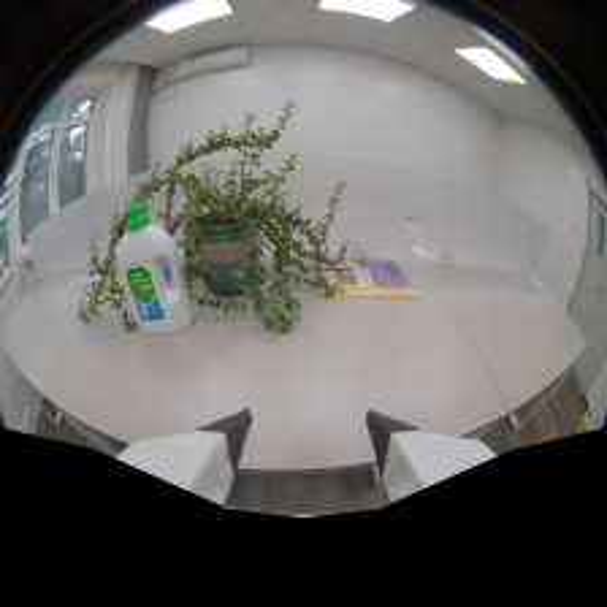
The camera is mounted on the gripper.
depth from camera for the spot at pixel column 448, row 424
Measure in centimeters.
28.2cm.
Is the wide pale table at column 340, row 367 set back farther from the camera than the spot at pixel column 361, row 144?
Nope.
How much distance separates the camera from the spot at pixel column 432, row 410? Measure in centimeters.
30.6cm.
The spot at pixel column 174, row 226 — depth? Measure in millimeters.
454mm.
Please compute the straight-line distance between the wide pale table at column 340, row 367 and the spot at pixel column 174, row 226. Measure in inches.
17.9in.
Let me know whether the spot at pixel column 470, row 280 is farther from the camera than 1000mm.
Nope.
